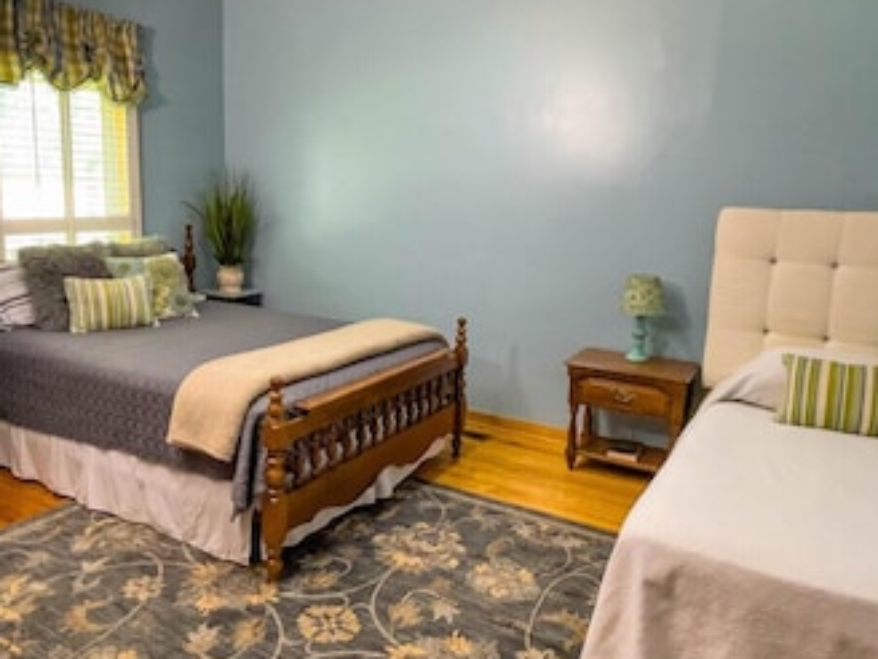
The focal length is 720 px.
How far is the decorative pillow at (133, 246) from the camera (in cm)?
404.1
